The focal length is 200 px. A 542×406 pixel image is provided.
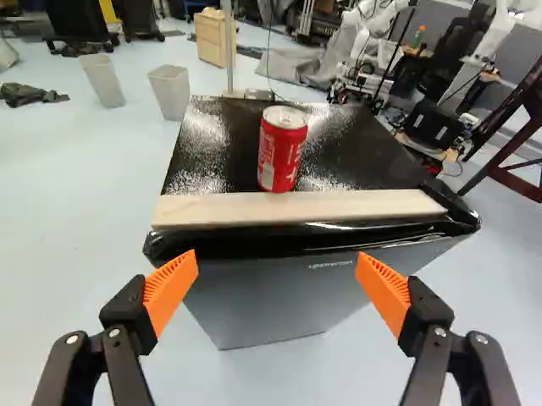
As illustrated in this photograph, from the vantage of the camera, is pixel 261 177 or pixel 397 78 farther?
pixel 397 78

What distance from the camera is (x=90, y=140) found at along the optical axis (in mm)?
1561

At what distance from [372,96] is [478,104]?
4.449ft

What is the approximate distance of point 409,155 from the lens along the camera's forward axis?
42.9 centimetres

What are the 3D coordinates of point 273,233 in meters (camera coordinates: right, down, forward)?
(-0.006, 0.029, 0.273)

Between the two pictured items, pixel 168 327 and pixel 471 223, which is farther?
pixel 168 327

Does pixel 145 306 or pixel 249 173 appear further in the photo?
pixel 249 173

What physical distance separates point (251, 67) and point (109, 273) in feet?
11.579

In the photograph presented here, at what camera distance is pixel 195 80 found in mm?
2646

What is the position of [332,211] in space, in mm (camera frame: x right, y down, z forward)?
(78, 0, 293)

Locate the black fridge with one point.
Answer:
[272,304]

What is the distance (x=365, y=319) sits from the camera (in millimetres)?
979

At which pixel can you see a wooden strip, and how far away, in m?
[295,207], 0.289 m

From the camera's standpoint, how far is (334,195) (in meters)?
0.315

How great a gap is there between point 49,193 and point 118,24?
434.0 cm

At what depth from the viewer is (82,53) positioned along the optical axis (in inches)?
108.21

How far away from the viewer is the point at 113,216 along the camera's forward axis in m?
1.141

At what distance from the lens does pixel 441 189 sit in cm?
33.9

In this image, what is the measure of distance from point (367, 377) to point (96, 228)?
4.915 feet
